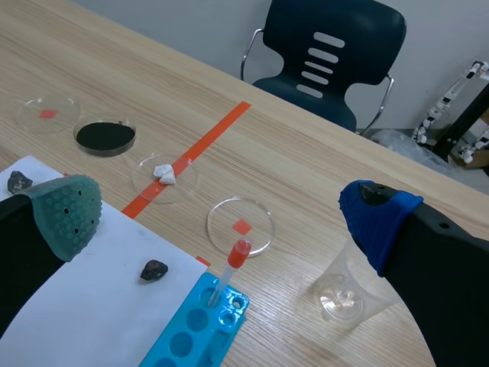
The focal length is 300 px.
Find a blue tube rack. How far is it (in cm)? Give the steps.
Location: (197, 336)
Edges: (172, 317), (225, 353)
Size in pixels = √((225 − 172)² + (353 − 317)²) = 64 px
True size ≈ 5.4 cm
Depth = focal length × true size ÷ size in pixels = 300 × 5.4 ÷ 64 = 25.3 cm
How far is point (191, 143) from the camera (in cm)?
48.2
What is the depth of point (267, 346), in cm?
31.2
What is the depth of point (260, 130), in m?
0.535
